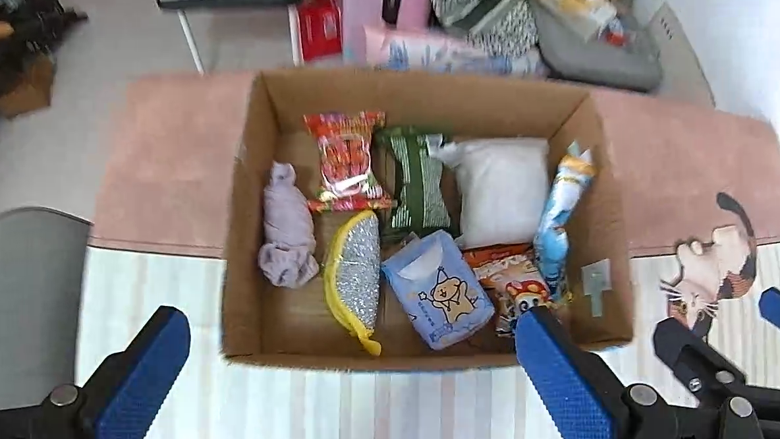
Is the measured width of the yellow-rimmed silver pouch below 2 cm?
no

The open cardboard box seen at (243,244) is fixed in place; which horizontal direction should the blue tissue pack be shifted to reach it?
left

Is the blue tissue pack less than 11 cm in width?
yes

